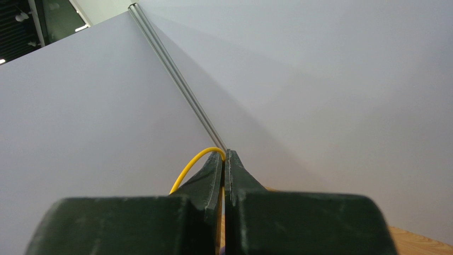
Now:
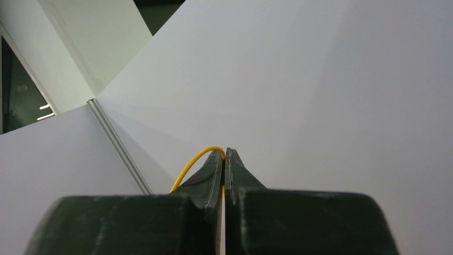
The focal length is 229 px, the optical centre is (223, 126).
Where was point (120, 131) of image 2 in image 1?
[168, 44]
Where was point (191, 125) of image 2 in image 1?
[267, 25]
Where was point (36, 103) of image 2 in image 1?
[74, 23]
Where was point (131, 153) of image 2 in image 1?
[182, 70]
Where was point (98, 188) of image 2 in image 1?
[151, 107]
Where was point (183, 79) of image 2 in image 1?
out of view
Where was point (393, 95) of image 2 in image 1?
out of view
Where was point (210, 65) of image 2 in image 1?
out of view
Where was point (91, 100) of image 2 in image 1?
[133, 5]
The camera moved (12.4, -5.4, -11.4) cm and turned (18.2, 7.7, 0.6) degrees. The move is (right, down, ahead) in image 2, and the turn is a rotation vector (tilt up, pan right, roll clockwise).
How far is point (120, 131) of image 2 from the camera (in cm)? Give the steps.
Same point in image 1: (168, 44)
Lens distortion: small
With the camera's turn undone = (168, 44) rotated by (-18.2, -7.7, -0.6) degrees = (138, 119)
Parallax in x = 138 - 120 = 18 px
Pixels from centre = 138 - 223 = -85 px
Depth = (focal length * move right - pixels from centre * move ahead) / parallax = (229 * 12.4 - (-85) * (-11.4)) / 18 = (2839.6 - 969) / 18 = 1870.6 / 18 = 103.9 cm
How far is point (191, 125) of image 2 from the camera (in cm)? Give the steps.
Same point in image 1: (267, 25)
Lens distortion: small
With the camera's turn undone = (267, 25) rotated by (-18.2, -7.7, -0.6) degrees = (233, 104)
Parallax in x = 233 - 191 = 42 px
Pixels from centre = 233 - 223 = 10 px
Depth = (focal length * move right - pixels from centre * move ahead) / parallax = (229 * 12.4 - 10 * (-11.4)) / 42 = (2839.6 - (-114)) / 42 = 2953.6 / 42 = 70.3 cm
